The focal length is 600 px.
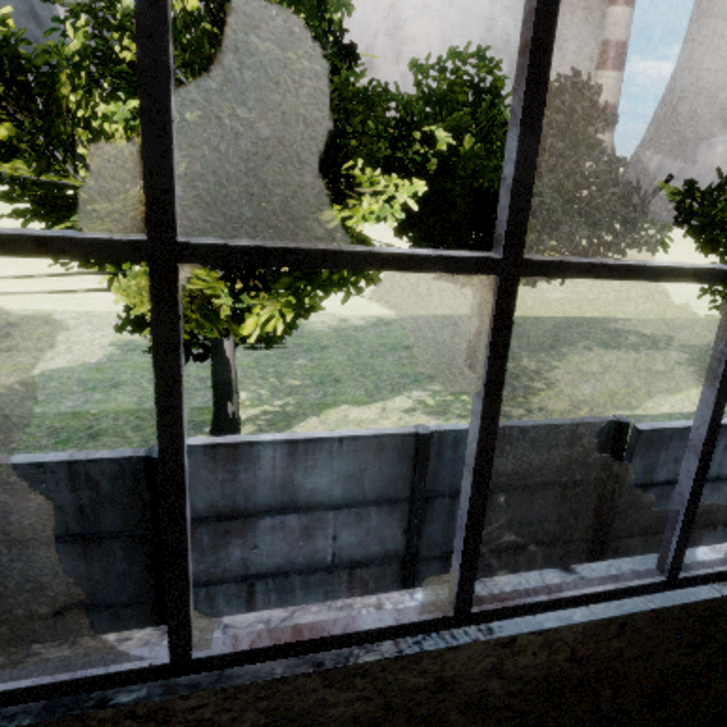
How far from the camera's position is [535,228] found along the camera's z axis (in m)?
17.7

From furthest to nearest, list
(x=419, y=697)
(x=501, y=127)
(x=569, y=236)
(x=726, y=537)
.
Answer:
(x=569, y=236) > (x=501, y=127) > (x=726, y=537) > (x=419, y=697)

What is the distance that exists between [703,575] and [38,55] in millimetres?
11012

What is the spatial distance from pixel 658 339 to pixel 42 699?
27.3 meters

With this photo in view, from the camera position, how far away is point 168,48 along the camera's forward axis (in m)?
1.37

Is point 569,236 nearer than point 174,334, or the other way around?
point 174,334

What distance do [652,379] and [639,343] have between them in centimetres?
459

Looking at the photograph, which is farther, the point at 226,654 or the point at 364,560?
the point at 364,560

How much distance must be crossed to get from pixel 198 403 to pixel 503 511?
1065 cm

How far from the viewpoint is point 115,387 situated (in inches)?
687

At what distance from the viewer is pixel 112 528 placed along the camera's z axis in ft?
22.4

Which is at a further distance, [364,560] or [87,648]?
[364,560]

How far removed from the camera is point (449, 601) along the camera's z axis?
2176 mm

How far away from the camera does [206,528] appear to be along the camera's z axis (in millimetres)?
7172

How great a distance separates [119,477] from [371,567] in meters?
3.23

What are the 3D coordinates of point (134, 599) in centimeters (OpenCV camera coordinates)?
(-249, 264, 723)

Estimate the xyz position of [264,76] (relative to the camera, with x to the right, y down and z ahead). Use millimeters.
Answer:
(-1507, -4588, 9869)

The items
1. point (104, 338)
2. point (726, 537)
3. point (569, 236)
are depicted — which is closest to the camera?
point (726, 537)

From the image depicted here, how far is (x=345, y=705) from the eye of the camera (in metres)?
2.08

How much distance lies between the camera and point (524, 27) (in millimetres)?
1530

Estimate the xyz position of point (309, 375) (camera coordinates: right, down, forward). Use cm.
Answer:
(-152, 37, 1895)

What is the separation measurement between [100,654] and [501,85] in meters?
16.4

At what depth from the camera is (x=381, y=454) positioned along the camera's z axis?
7.29m
